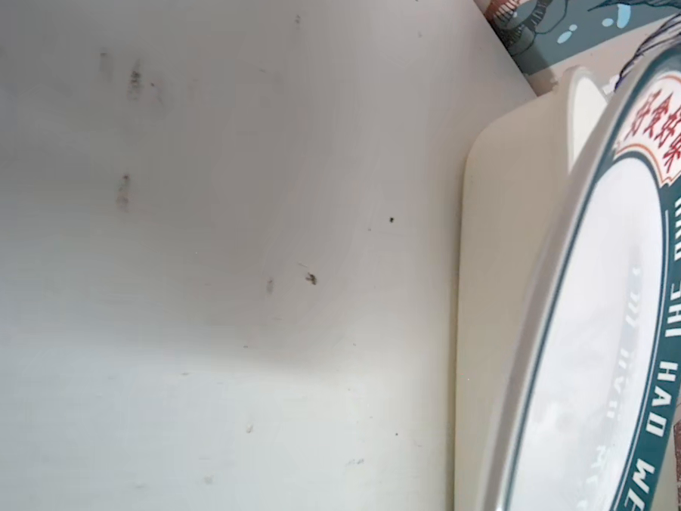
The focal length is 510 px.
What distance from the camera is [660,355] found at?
180mm

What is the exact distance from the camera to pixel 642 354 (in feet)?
0.567

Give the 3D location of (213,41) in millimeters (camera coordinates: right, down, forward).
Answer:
(-47, -79, 222)

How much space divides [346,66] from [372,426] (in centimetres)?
17.6

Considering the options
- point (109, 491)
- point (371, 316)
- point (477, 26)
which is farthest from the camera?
point (477, 26)

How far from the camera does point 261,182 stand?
0.230 meters

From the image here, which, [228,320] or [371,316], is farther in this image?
[371,316]

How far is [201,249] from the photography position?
0.676ft

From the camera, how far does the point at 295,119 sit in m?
0.248

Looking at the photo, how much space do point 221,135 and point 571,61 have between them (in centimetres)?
40.6

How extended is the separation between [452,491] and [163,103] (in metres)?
0.250

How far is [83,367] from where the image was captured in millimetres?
173

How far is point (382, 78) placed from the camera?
30.3 cm

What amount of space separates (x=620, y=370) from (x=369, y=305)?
13.5 cm

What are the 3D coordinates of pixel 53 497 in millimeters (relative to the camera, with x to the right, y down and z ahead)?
(-74, 62, 163)

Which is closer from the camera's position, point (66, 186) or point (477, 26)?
point (66, 186)

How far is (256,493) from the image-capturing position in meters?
0.210

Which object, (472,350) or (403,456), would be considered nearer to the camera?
(403,456)

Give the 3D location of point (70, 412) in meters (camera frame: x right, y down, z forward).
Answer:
(-0.073, 0.042, 0.169)

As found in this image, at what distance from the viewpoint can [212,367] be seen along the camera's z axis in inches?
8.01

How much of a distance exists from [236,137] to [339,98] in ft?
0.234

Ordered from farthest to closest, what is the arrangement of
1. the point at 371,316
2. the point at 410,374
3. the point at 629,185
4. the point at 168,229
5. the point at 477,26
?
the point at 477,26
the point at 410,374
the point at 371,316
the point at 168,229
the point at 629,185

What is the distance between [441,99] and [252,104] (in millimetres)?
167
